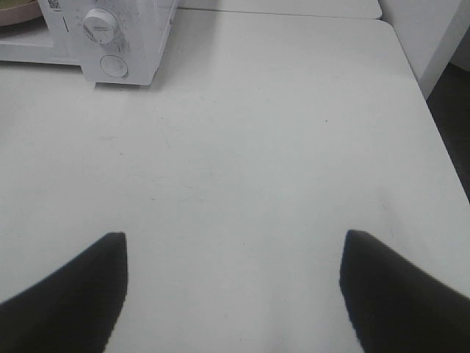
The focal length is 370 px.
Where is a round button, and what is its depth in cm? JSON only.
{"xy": [113, 65], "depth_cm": 49.6}
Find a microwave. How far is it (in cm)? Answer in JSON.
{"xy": [114, 38], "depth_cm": 46.1}
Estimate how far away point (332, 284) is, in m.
0.36
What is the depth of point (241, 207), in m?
0.42
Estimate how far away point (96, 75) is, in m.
0.51
